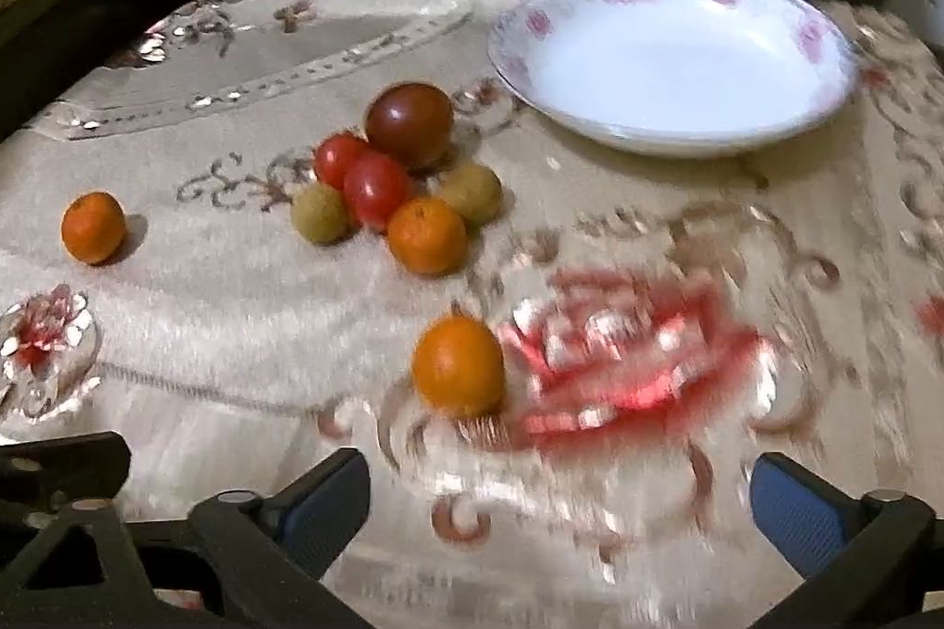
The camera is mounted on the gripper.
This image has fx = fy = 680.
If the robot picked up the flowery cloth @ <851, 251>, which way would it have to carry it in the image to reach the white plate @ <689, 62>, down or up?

Up.

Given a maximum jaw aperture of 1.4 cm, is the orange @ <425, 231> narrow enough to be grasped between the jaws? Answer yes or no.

No.

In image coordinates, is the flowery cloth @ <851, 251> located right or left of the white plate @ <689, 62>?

Right.

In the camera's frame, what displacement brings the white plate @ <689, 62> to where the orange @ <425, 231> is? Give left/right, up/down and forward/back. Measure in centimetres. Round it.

Left by 12 cm, down by 10 cm and back by 9 cm.

